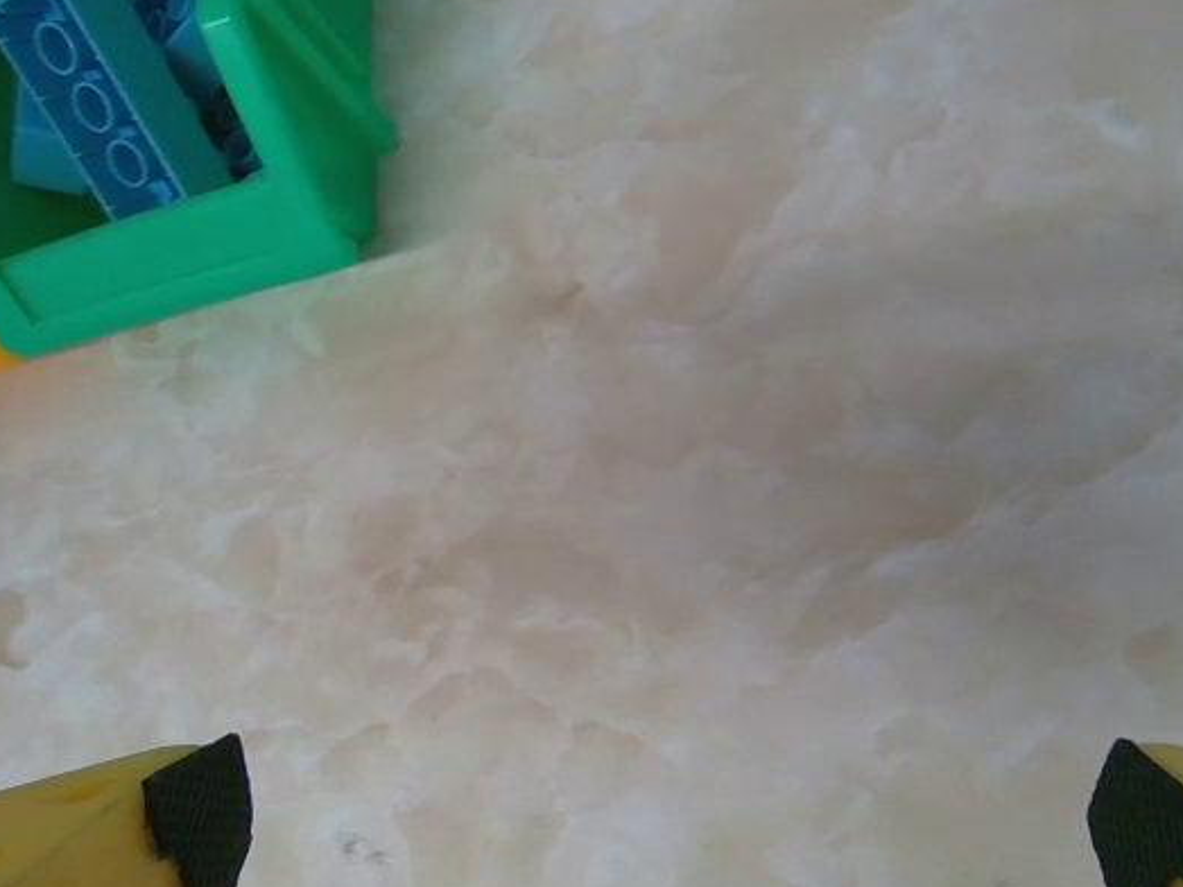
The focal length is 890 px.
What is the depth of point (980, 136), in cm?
22.5
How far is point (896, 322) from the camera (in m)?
0.22
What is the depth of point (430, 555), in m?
0.24
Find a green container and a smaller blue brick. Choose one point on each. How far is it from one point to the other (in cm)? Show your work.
Green container: pixel (55, 277), depth: about 25.5 cm
Smaller blue brick: pixel (64, 26), depth: about 23.3 cm
Difference in the image plane: about 6.4 cm
Depth difference = 25.5 - 23.3 = 2.2 cm
Straight-line distance = sqrt(difference in the image plane^2 + depth difference^2) = sqrt(6.4^2 + 2.2^2) = 6.8 cm
